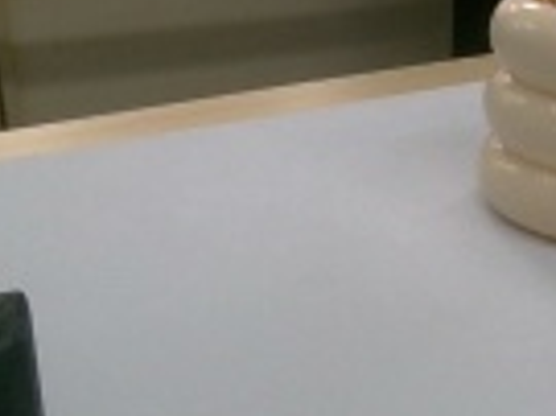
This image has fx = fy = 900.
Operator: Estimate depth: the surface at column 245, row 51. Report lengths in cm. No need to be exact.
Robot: 182 cm
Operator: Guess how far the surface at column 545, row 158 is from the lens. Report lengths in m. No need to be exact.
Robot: 0.37 m
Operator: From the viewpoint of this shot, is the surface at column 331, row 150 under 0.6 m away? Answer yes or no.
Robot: yes
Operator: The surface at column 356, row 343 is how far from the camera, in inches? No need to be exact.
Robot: 13 in
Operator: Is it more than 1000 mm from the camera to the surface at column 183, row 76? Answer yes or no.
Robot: yes
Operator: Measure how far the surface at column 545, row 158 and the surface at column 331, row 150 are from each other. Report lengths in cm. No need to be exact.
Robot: 14 cm
